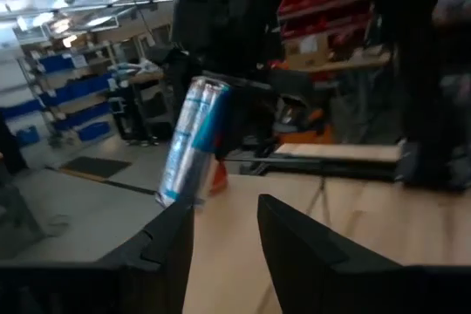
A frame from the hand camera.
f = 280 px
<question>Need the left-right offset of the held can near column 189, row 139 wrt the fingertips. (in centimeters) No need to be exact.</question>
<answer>2 centimeters left</answer>
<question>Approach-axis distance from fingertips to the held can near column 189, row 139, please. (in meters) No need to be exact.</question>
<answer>roughly 0.17 meters</answer>
